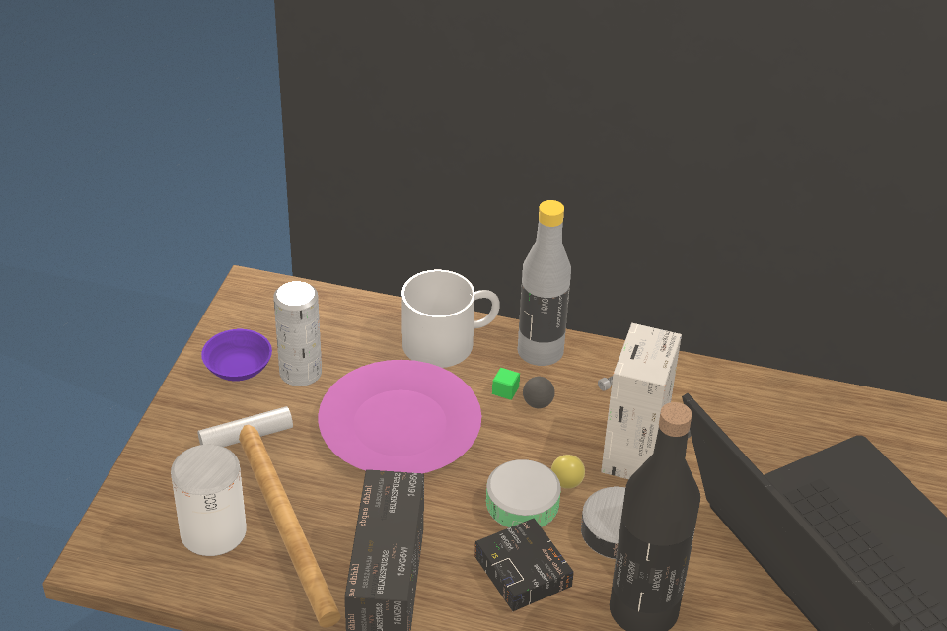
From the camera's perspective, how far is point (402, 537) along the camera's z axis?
1606mm

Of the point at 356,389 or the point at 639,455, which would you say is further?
the point at 356,389

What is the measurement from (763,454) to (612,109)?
517 millimetres

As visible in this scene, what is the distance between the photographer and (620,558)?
1.585 metres

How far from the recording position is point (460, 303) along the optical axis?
1.969 metres

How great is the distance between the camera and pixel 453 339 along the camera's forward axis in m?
1.912

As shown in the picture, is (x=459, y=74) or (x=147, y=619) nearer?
(x=147, y=619)

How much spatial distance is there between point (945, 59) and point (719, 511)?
0.632m

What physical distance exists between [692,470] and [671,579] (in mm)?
264

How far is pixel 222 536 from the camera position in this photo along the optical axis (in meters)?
1.678

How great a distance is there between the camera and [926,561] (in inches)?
67.19

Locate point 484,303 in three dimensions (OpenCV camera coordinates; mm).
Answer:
(17, -19, 2330)

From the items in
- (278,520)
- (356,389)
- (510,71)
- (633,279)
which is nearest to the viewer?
(278,520)

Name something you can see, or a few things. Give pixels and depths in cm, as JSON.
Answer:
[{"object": "ball", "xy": [568, 470], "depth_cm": 176.3}, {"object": "box", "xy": [386, 552], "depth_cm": 159.1}]

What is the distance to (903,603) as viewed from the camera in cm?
166.1

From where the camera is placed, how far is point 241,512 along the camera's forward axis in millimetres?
1686

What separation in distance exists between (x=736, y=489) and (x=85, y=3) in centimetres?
283.3

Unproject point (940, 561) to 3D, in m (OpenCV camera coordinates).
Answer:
(0.524, 0.276, 1.707)
